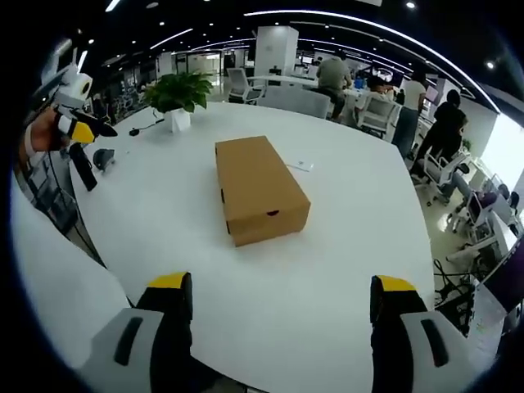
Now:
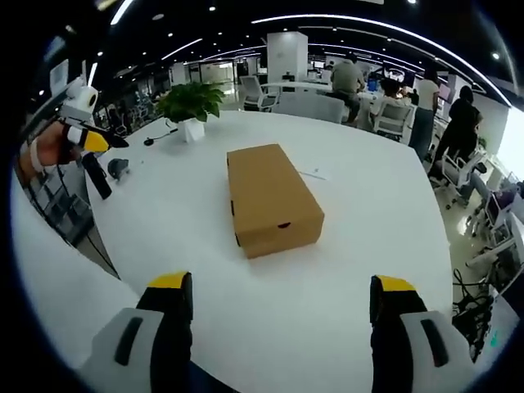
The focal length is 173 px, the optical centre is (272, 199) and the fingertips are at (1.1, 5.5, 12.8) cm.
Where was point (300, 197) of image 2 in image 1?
[288, 187]
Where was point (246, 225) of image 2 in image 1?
[237, 212]
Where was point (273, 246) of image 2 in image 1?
[261, 233]
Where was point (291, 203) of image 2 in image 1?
[278, 192]
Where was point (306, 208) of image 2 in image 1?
[293, 197]
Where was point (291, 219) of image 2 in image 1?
[279, 207]
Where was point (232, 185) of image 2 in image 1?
[221, 174]
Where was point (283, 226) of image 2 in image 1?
[272, 214]
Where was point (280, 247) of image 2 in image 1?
[267, 235]
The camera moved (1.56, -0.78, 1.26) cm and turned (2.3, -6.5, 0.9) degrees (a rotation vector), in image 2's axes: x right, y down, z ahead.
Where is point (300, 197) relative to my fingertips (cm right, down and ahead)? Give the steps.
Same point in image 1: (288, 187)
Lens distortion: small
Without the rotation = (288, 187) rotated by (-2.3, 6.5, -0.9) degrees = (308, 193)
Shift in x = 308 - 300 = 8 px, too small to triangulate
Depth by eye ≈ 32.6 cm
Right of the camera = (x - centre x) × depth / focal length = (300 - 272) × 32.6 / 173 = 5.3 cm
Down from the camera = (y - centre y) × depth / focal length = (197 - 199) × 32.6 / 173 = -0.4 cm
Offset = (right, down, depth) - fingertips = (5.3, -0.4, 32.6) - (1.1, 5.5, 12.8) = (4.2, -5.9, 19.8) cm
Between the fingers? no
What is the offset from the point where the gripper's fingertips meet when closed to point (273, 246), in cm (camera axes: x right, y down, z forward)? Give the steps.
Same point in image 1: (261, 233)
Lens distortion: small
Without the rotation = (261, 233) rotated by (-2.3, 6.5, -0.9) degrees = (281, 240)
Shift in x = 281 - 273 = 8 px, too small to triangulate
Depth by eye ≈ 31.9 cm
Right of the camera ≈ 0.0 cm
Down from the camera ≈ 8.8 cm
Offset = (right, down, depth) - fingertips = (0.0, 8.8, 31.9) - (1.1, 5.5, 12.8) = (-1.1, 3.3, 19.1) cm
Between the fingers? no
